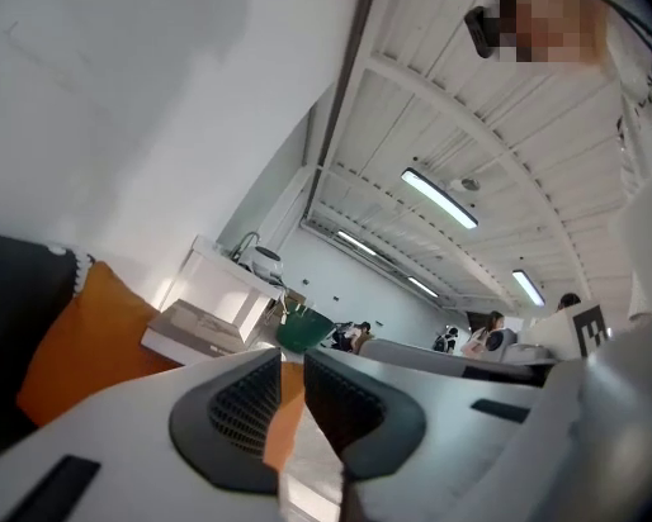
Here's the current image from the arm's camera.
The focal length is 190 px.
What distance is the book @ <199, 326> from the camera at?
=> 0.9ft
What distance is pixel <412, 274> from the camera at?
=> 16.6ft
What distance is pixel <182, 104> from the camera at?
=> 1.2ft
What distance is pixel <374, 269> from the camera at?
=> 16.7ft
